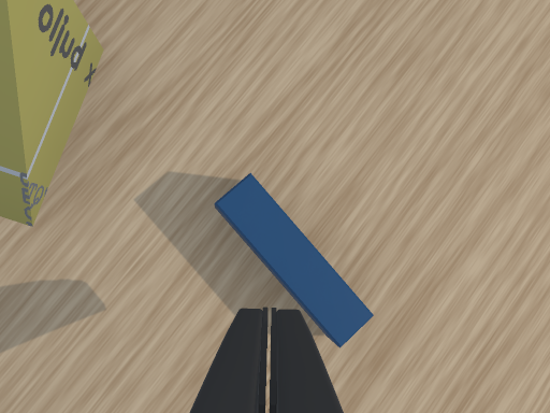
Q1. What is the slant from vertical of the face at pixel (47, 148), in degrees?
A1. 0°

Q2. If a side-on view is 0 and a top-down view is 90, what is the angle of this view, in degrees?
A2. 81°

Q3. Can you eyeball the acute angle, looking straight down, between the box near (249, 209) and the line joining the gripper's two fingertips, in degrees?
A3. 47°

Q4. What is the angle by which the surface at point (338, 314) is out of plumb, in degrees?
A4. 90°

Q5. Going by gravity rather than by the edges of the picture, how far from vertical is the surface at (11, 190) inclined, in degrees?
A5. 42°

